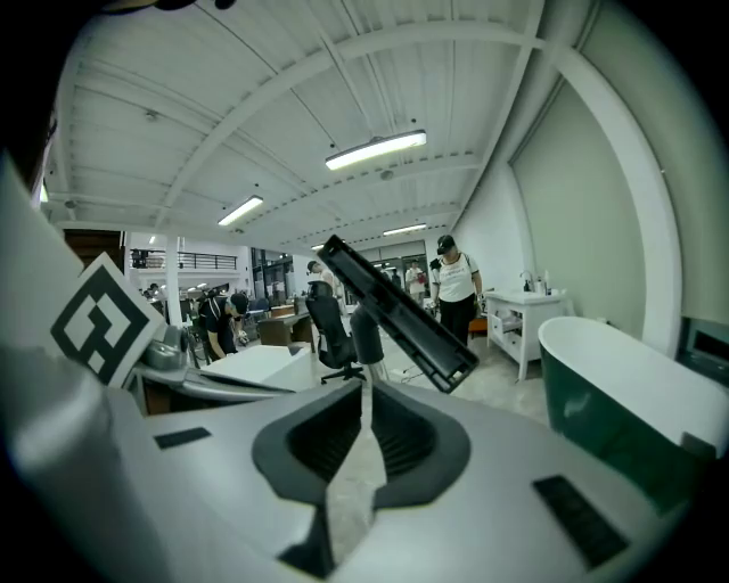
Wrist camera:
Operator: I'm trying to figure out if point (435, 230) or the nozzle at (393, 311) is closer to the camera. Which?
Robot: nozzle at (393, 311)
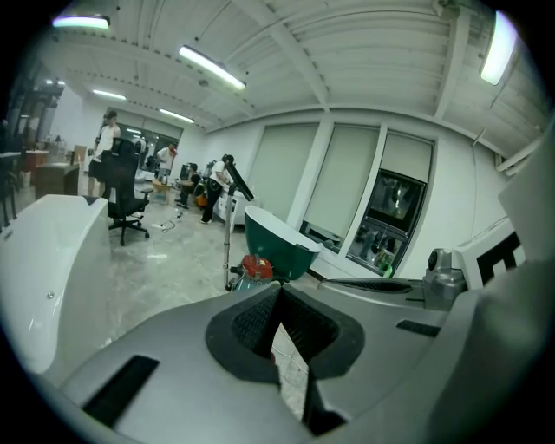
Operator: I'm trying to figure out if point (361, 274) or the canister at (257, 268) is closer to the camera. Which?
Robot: canister at (257, 268)
